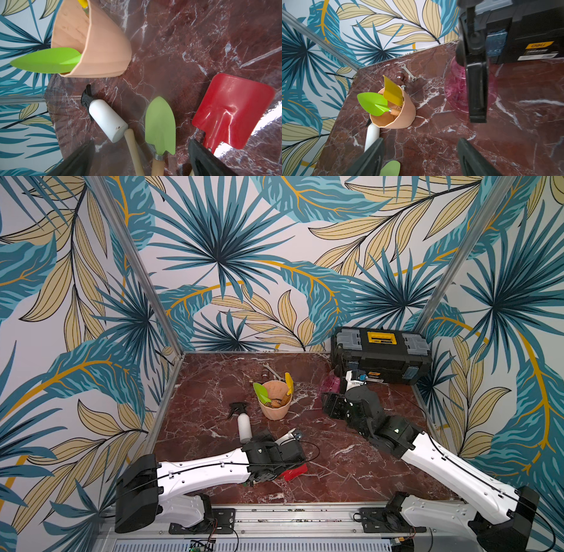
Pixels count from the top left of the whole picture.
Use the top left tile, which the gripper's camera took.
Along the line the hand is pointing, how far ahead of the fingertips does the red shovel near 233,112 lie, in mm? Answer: ~50 mm
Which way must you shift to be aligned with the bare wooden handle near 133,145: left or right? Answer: left
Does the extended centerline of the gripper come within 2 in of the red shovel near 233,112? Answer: nope
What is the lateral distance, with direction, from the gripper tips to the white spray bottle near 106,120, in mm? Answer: left by 79 mm
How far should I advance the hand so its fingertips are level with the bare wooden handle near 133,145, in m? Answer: ~0.077 m
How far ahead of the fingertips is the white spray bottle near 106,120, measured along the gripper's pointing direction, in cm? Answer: ~11.0 cm
